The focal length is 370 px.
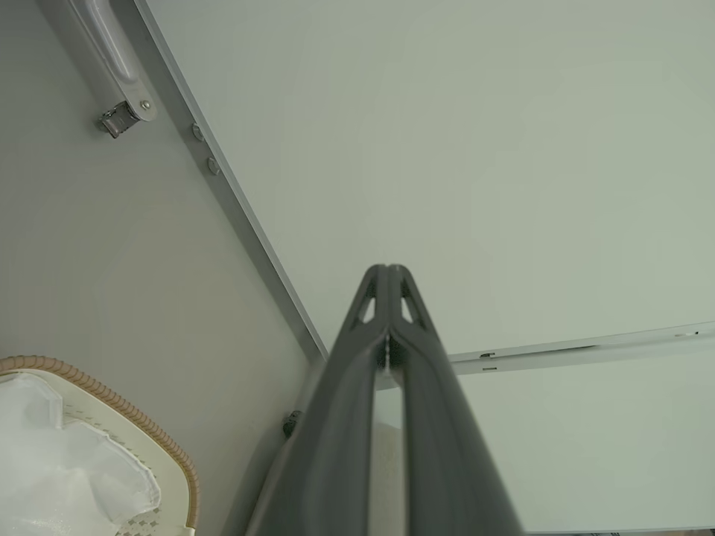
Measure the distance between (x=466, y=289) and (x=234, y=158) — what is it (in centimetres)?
53.9

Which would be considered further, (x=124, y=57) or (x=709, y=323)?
(x=709, y=323)

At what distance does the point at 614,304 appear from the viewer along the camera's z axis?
730mm

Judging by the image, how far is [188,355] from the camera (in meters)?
0.641

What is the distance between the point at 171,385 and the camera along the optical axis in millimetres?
602

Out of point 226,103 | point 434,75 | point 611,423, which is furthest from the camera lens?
point 611,423

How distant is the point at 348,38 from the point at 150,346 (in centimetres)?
56.4

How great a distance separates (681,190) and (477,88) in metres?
0.389

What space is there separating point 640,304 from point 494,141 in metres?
0.482

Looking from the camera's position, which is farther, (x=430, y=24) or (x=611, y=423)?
(x=611, y=423)

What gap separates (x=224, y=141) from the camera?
670mm

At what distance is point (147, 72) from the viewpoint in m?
0.642

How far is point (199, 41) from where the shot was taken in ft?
1.892

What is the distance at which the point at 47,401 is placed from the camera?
337mm

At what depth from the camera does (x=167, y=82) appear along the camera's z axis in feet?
2.260

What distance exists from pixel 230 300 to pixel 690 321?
3.197 feet

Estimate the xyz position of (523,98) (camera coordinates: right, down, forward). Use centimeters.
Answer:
(25.7, -26.3, 53.5)

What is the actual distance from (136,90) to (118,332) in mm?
353

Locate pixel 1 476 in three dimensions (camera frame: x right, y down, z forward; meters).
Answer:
(-0.335, 0.197, 0.341)

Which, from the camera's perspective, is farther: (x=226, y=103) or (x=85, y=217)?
(x=226, y=103)

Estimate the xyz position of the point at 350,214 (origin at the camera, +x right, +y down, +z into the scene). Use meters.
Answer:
(-0.012, -0.106, 0.714)

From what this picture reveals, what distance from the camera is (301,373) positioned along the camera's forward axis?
97.9cm

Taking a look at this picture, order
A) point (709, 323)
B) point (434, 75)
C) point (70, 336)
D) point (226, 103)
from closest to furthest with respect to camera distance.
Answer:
point (70, 336)
point (434, 75)
point (226, 103)
point (709, 323)
